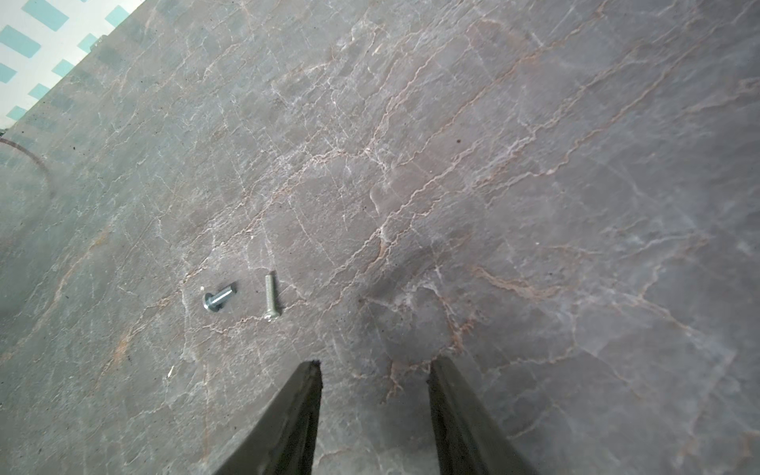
What forward advance puts the fingertips level with the stubby screw at [273, 312] in inches? Format: JSON -> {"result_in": 1.8}
For the next grasp on the stubby screw at [273, 312], shift left or shift right? Format: JSON -> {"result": "left"}
